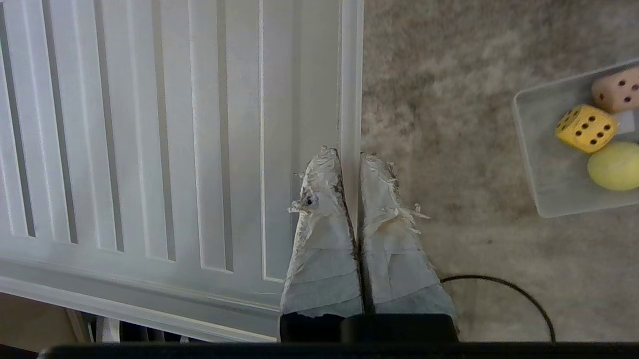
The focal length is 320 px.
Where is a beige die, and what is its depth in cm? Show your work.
Position in the image: (616, 89)
Endpoints: (613, 74), (622, 112)
Span in the image = √((622 - 613)² + (112 - 74)²) = 39 px
Actual span ≈ 5.0 cm
Distance from the camera = focal length × actual span / span in the image = 320 × 5.0 / 39 = 41.0 cm
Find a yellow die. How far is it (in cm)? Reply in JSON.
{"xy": [585, 127], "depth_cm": 42.6}
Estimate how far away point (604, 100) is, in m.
0.428
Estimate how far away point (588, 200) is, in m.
0.440
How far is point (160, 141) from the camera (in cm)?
19.7
